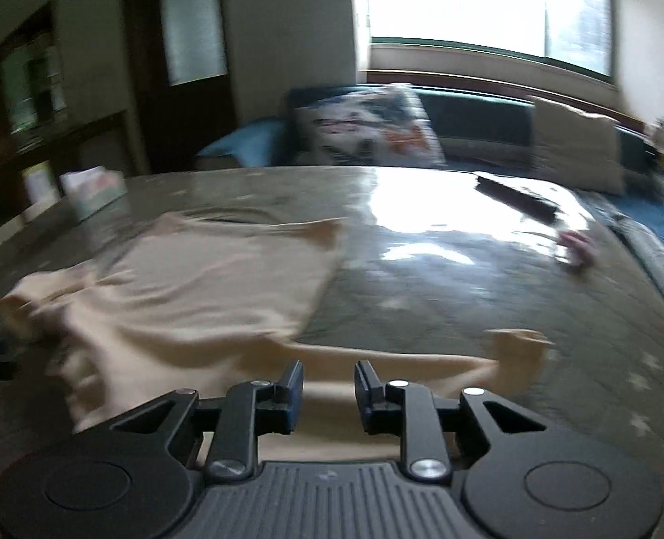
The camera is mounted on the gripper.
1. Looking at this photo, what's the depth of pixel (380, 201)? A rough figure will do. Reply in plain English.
The camera is 495 mm from pixel (380, 201).
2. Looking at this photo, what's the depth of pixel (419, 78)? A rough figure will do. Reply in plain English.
The camera is 1937 mm from pixel (419, 78).
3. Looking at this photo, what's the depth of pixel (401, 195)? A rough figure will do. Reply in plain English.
The camera is 511 mm from pixel (401, 195).
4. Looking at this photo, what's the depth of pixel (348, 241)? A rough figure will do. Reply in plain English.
The camera is 404 mm from pixel (348, 241).
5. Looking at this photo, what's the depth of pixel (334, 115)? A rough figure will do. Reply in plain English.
The camera is 1543 mm from pixel (334, 115).
